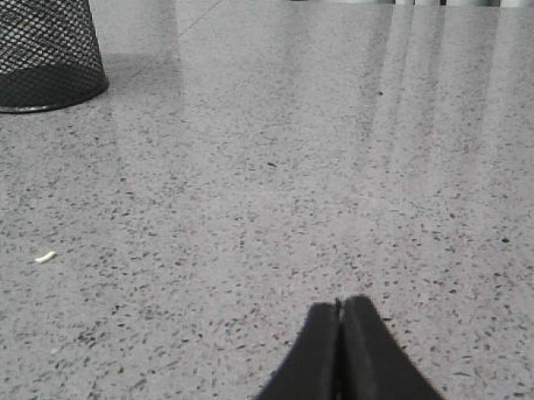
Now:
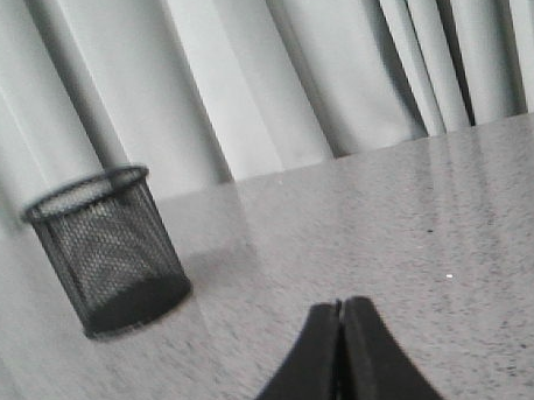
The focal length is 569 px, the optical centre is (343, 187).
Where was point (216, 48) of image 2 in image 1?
out of view
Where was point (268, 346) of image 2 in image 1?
[186, 161]
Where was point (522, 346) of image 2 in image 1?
[451, 216]
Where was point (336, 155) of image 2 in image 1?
out of view
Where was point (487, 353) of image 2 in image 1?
[415, 214]
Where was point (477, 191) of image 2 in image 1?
[435, 68]
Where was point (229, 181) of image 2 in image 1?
out of view
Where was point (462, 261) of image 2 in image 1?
[407, 128]
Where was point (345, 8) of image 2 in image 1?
out of view
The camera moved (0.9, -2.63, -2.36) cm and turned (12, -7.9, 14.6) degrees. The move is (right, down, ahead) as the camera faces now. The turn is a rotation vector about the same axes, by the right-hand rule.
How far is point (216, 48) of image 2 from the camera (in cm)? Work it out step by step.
In image 1: out of view, so can't triangulate
Depth: about 65.6 cm
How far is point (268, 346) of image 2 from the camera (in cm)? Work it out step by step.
In image 1: (186, 161)
Lens distortion: small
Without the rotation = (186, 161) rotated by (-12, 7.9, -14.6) degrees = (279, 309)
Parallax in y = 309 - 346 = -37 px
Pixels from centre = 309 - 187 = 122 px
Depth = (focal length * move down - pixels from centre * move ahead) / parallax = (569 * (-2.63) - 122 * (-2.36)) / (-37) = (-1496.47 - (-287.92)) / (-37) = -1208.55 / (-37) = 32.7 cm
